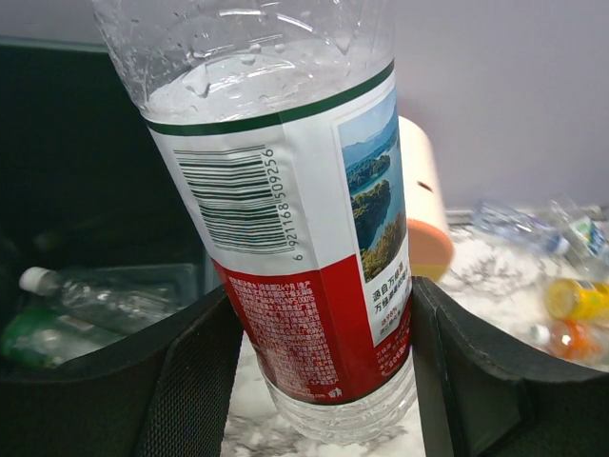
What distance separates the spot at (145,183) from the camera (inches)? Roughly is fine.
The spot at (145,183) sits about 19in away.
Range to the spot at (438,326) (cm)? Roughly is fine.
Estimated at 10cm.
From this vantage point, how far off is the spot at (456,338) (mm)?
85mm or so.
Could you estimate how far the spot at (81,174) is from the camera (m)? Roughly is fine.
It's roughly 0.45m from the lens.
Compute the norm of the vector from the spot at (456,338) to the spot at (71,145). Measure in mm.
Around 432mm, point to point.
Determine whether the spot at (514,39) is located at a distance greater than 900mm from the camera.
no
